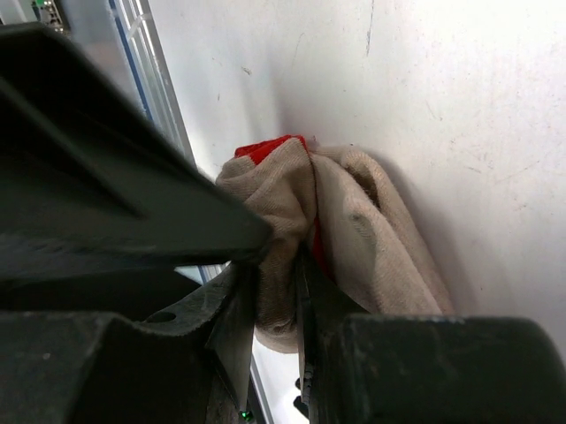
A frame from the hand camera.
- the spot at (x=482, y=291) distance to camera: 94 millimeters.
- the spot at (x=377, y=206) z distance from camera: 105 millimeters.
- the spot at (x=391, y=34) depth estimate: 88 millimeters.
- the spot at (x=180, y=409) depth (from camera): 60 millimeters.
